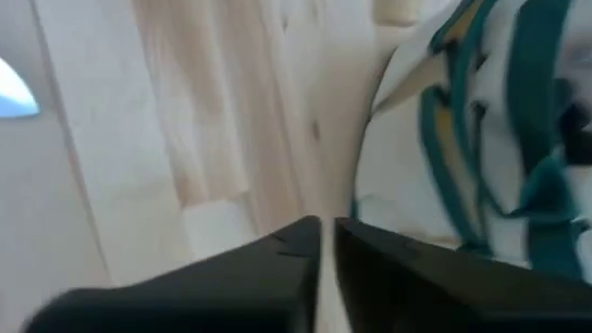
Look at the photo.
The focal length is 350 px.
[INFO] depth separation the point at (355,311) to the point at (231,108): 14.0 cm.
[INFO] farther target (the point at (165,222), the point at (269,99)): The point at (269,99).
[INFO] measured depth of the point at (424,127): 18.0 cm.
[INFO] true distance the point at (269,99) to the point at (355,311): 17.4 cm.
